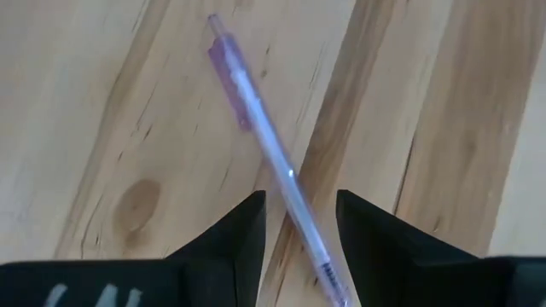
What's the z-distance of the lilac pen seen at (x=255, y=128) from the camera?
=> Close to 12.7 cm.
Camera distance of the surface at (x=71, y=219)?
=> Roughly 12.6 cm from the viewpoint.
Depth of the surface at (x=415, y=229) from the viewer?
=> Somewhere near 7.3 cm.
